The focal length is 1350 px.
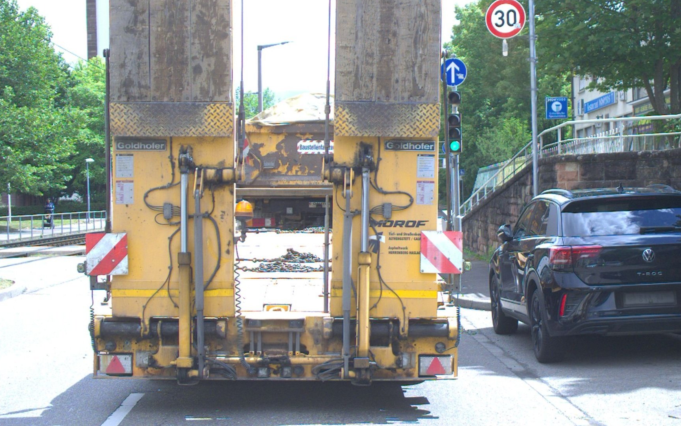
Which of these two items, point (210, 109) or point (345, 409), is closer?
point (210, 109)

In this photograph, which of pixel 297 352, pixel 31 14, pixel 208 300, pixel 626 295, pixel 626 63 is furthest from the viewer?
pixel 31 14

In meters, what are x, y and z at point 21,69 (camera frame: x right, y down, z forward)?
(-14.89, -6.65, 62.58)

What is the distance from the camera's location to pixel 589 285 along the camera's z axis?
38.4 feet

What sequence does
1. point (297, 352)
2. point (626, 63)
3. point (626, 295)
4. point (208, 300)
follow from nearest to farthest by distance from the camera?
point (208, 300)
point (297, 352)
point (626, 295)
point (626, 63)

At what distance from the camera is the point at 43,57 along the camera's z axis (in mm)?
63403

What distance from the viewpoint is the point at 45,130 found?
6237 centimetres

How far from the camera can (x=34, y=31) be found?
205ft

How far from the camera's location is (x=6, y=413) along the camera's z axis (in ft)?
31.0

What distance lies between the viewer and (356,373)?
894 cm

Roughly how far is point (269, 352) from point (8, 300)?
10654mm

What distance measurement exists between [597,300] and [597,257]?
1.19 ft

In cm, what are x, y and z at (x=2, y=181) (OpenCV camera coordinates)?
(-1630, -151, 6467)

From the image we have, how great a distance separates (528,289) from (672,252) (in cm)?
188

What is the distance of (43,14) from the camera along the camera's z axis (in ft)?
213

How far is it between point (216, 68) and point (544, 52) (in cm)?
1587

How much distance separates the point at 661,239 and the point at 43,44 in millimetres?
54535

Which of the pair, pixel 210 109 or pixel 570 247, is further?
pixel 570 247

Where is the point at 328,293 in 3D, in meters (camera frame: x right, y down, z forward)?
(-0.09, 0.59, 9.92)

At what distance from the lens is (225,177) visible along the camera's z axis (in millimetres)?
8997

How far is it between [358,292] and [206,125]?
1490 millimetres

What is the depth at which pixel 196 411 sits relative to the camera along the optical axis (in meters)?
9.64

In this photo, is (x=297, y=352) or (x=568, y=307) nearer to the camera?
(x=297, y=352)
